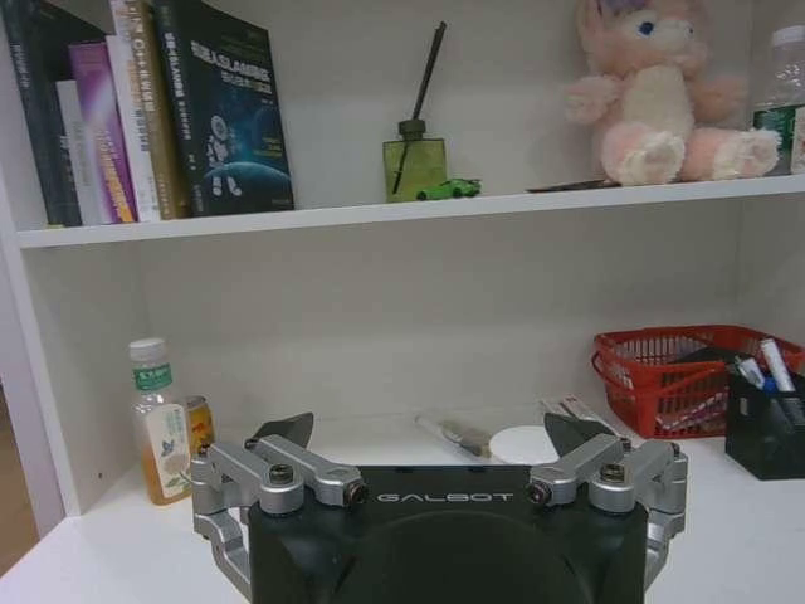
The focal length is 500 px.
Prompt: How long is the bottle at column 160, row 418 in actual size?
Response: 8.0 inches

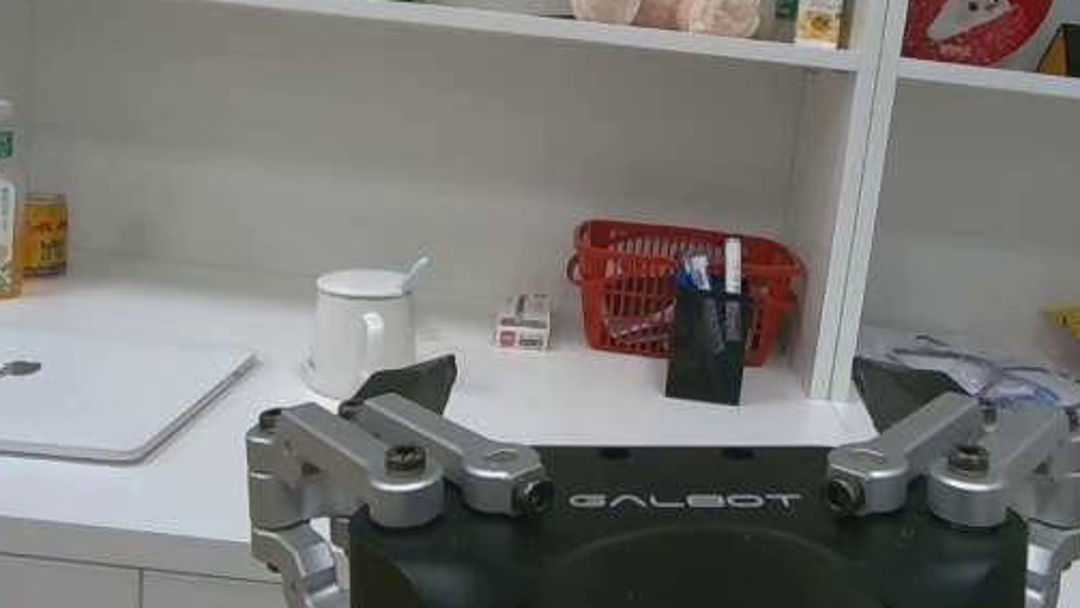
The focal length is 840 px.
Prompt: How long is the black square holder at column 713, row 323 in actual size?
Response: 4.3 inches

